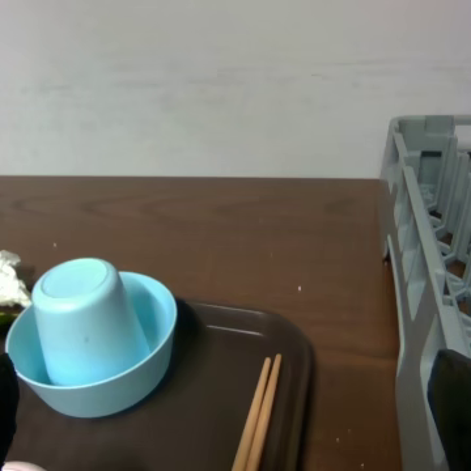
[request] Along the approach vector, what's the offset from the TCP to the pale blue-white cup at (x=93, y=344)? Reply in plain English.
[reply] The remaining forward travel before the fingers are even with the pale blue-white cup at (x=93, y=344) is 14.1 centimetres.
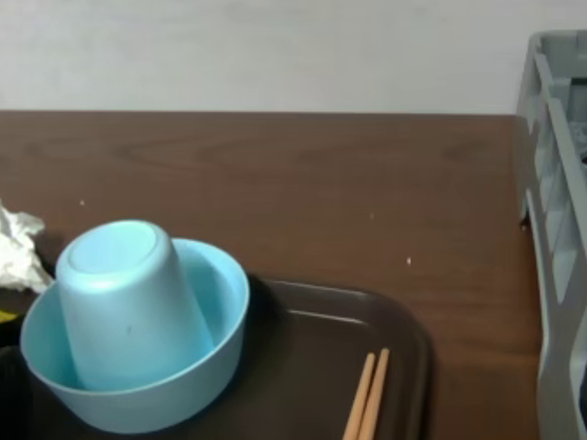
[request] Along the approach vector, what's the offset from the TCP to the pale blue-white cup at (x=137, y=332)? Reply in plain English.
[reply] The remaining forward travel before the fingers are even with the pale blue-white cup at (x=137, y=332) is 14.2 centimetres.
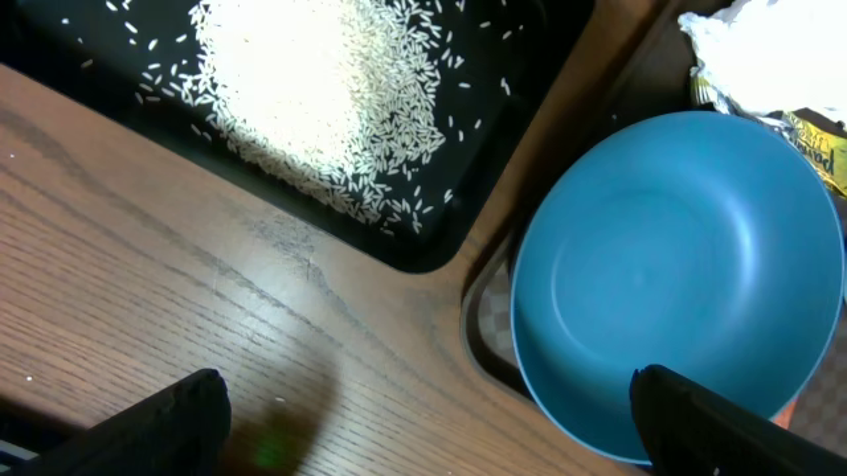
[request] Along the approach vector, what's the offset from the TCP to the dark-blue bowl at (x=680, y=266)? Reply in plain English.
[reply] The remaining forward travel before the fingers are even with the dark-blue bowl at (x=680, y=266) is 17.8 centimetres.
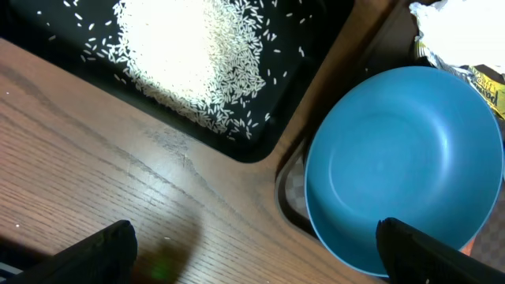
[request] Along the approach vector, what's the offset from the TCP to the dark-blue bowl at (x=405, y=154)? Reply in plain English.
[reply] The remaining forward travel before the fingers are even with the dark-blue bowl at (x=405, y=154) is 17.9 centimetres.
